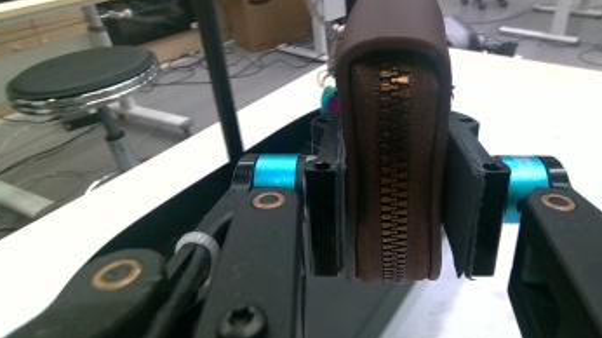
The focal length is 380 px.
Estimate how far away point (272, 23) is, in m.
2.428
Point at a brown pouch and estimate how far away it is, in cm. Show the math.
Position in the image: (392, 61)
Edge pixels: (341, 122), (448, 122)
Size in pixels = 448 - 341 = 107 px
Real size: about 2.2 cm
Depth = focal length * real size / size in pixels = 380 * 2.2 / 107 = 7.8 cm
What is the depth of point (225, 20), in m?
2.511
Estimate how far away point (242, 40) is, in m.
2.481
